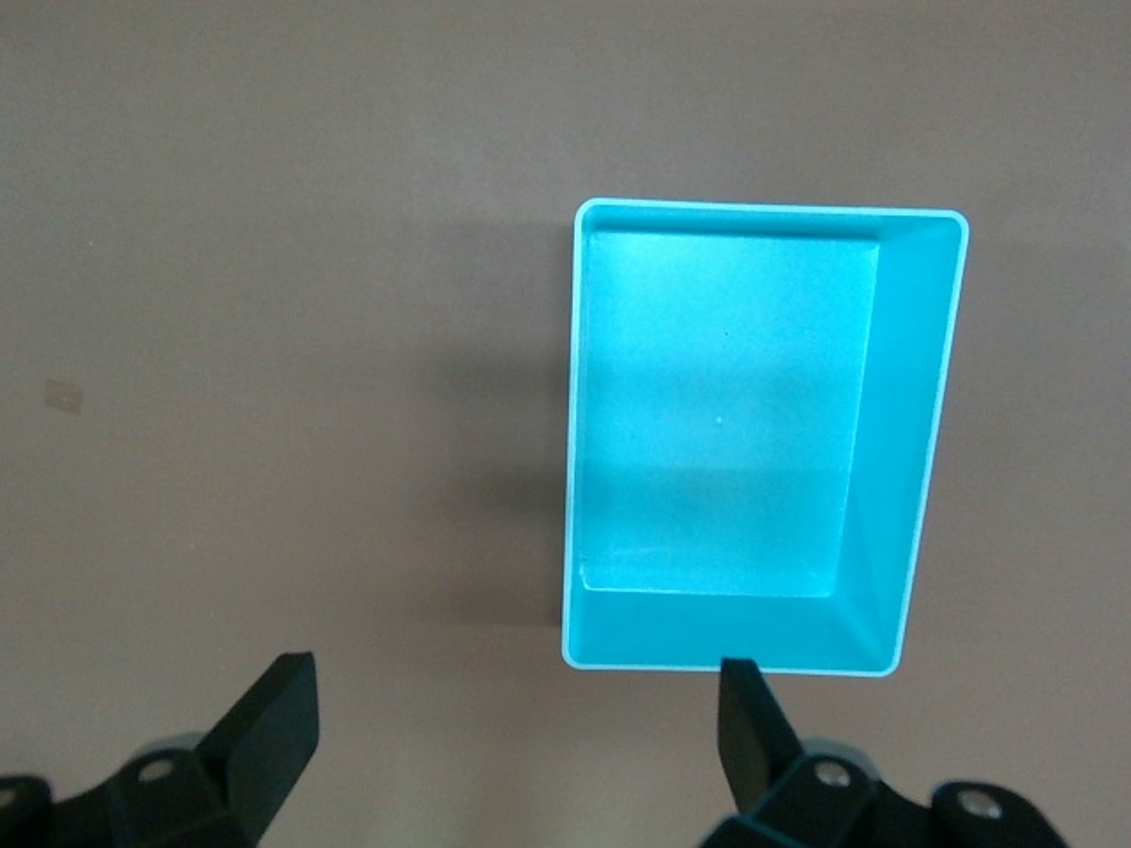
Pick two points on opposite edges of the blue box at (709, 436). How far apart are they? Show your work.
Actual size ~ 25.1 cm
Edges: (570, 432), (934, 443)
Size in the image = sqrt((934 - 570)**2 + (443 - 432)**2) = 364 px
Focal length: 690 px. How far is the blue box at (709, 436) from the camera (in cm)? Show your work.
Distance from the camera = focal length * actual size / size in the image = 690 * 25.1 / 364 = 47.6 cm
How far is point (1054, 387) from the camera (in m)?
0.53
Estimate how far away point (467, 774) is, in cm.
61.3
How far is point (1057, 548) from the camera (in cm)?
56.2
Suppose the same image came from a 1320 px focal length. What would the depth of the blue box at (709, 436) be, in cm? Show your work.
Distance from the camera = focal length * actual size / size in the image = 1320 * 25.1 / 364 = 91.0 cm
